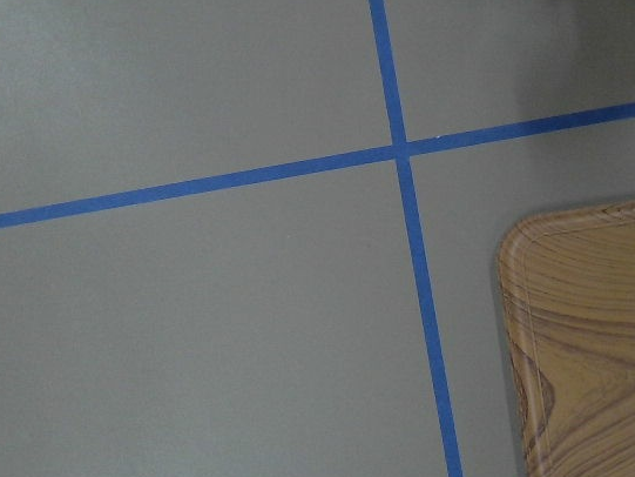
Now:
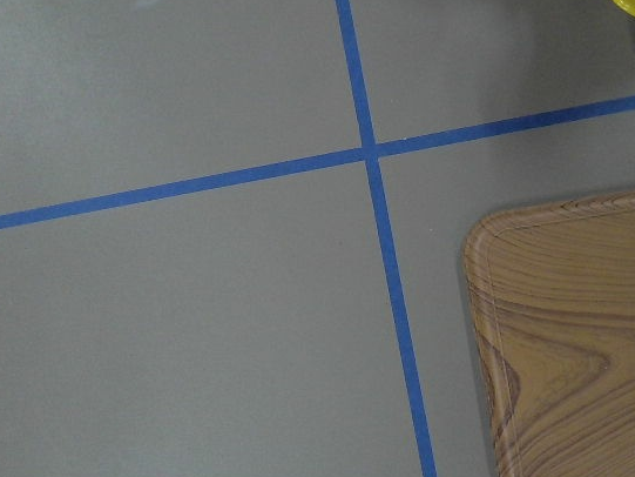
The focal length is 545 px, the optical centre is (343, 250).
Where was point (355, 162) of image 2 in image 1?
[384, 161]
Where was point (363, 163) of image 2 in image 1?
[393, 162]
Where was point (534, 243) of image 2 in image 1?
[573, 249]
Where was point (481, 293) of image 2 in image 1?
[516, 300]
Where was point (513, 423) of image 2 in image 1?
[547, 436]
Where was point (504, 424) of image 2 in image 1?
[537, 437]
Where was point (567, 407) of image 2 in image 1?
[603, 420]
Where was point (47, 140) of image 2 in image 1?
[61, 133]
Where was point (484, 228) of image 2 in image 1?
[520, 232]
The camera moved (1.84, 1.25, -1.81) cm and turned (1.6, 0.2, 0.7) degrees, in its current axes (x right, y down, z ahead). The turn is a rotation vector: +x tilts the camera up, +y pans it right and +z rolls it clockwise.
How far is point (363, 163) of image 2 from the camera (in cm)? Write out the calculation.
Match in image 1: (393, 162)
Lens distortion: small
Without the rotation = (393, 162) rotated by (-1.6, -0.2, -0.7) degrees = (390, 177)
Disparity in x = 390 - 363 = 27 px
Pixels from centre = 390 - 343 = 47 px
Depth = (focal length * move right - pixels from centre * move ahead) / disparity = (545 * 1.84 - 47 * (-1.81)) / 27 = (1002.8 - (-85.07)) / 27 = 1087.87 / 27 = 40.3 cm
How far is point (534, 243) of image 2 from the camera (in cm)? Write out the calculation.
Match in image 1: (573, 249)
Lens distortion: small
Without the rotation = (573, 249) rotated by (-1.6, -0.2, -0.7) degrees = (571, 261)
Disparity in x = 571 - 534 = 37 px
Pixels from centre = 571 - 343 = 228 px
Depth = (focal length * move right - pixels from centre * move ahead) / disparity = (545 * 1.84 - 228 * (-1.81)) / 37 = (1002.8 - (-412.68)) / 37 = 1415.48 / 37 = 38.3 cm
